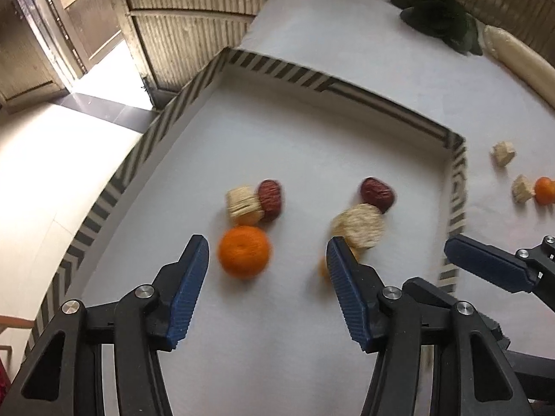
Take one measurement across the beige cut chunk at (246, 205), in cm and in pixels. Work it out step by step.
True span ≈ 2.0 cm
Edges: (228, 212), (259, 201)
Span in the image = √((259 − 228)² + (212 − 201)²) = 33 px
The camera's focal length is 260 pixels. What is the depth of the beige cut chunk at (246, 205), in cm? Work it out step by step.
Distance = focal length × true span ÷ span in the image = 260 × 2.0 ÷ 33 = 15.8 cm
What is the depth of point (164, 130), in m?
0.18
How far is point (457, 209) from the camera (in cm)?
15.0
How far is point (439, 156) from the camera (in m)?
0.19
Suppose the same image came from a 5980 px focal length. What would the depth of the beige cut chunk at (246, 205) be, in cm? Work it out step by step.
Distance = focal length × true span ÷ span in the image = 5980 × 2.0 ÷ 33 = 362.4 cm
